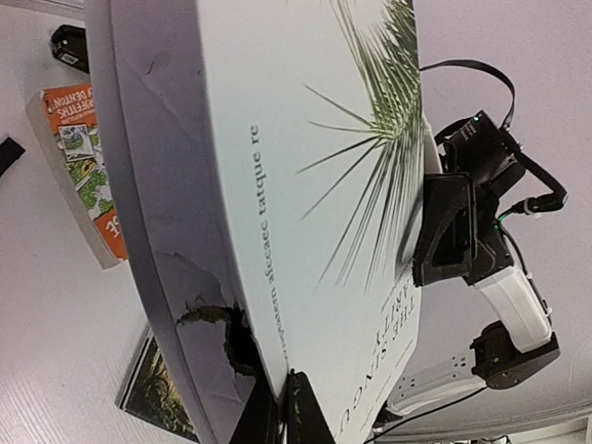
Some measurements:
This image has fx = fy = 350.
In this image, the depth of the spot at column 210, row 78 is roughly 6.2 cm.
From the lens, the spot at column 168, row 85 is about 6.1 cm away.
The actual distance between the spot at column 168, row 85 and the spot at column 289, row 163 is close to 3.8 cm.
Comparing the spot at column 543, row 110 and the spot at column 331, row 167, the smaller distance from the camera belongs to the spot at column 331, row 167.
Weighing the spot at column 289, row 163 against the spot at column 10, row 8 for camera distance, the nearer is the spot at column 289, row 163.
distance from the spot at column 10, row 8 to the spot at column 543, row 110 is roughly 88.6 cm
